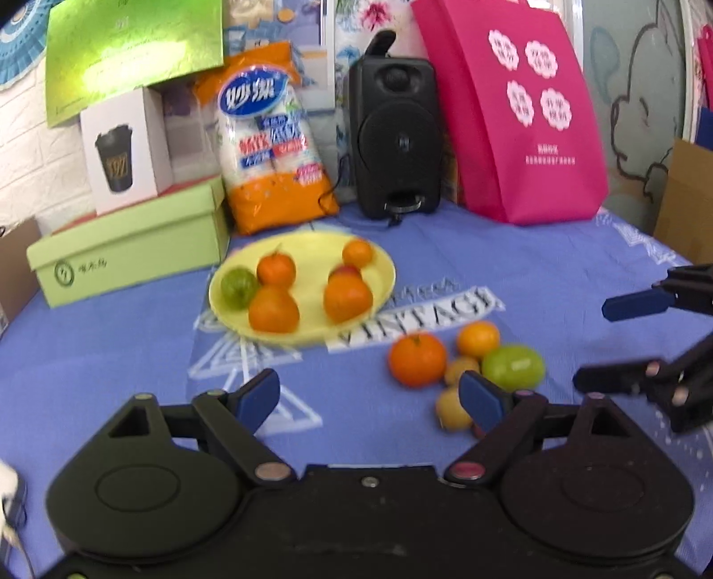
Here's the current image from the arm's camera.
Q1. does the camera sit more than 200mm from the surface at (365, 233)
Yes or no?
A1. Yes.

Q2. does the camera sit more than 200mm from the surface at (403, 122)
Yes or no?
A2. Yes.

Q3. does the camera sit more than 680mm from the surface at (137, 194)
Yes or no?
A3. No.

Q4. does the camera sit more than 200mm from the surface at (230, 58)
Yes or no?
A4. Yes.

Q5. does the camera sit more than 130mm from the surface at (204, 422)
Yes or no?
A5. No.

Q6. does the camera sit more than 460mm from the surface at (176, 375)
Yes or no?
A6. No.

